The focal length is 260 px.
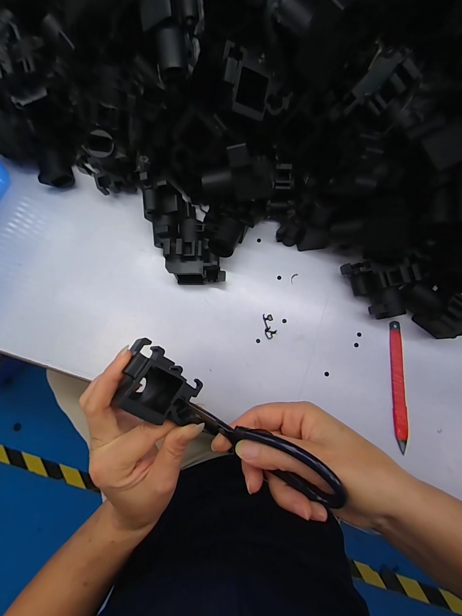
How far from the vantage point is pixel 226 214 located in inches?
11.32

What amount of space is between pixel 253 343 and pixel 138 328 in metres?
0.14

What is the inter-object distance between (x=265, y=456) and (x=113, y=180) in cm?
32.6

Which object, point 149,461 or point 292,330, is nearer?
point 149,461

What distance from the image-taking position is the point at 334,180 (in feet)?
0.78

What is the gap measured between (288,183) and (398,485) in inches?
11.44

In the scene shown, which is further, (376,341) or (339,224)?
(376,341)

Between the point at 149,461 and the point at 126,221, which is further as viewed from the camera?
the point at 126,221

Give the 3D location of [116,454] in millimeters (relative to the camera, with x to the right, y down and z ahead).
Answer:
(-81, 103, 182)

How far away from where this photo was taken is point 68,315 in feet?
1.03

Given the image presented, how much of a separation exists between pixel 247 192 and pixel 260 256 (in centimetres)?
8.5

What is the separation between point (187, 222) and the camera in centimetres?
29.7

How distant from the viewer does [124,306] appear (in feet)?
1.06

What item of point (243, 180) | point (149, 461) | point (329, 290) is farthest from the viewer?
point (329, 290)

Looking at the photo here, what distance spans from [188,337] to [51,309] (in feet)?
0.56

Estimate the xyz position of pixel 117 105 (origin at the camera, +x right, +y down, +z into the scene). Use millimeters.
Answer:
(-119, -213, 272)

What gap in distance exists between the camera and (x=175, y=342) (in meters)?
0.31

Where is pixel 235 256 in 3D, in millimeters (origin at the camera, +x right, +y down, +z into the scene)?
(6, -65, 326)

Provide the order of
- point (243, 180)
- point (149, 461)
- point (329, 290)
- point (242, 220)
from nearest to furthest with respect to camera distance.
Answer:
1. point (149, 461)
2. point (243, 180)
3. point (242, 220)
4. point (329, 290)

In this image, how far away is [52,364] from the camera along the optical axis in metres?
0.30

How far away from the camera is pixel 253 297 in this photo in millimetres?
317

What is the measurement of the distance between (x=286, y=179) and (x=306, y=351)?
199mm

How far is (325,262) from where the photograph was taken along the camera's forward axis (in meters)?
0.32
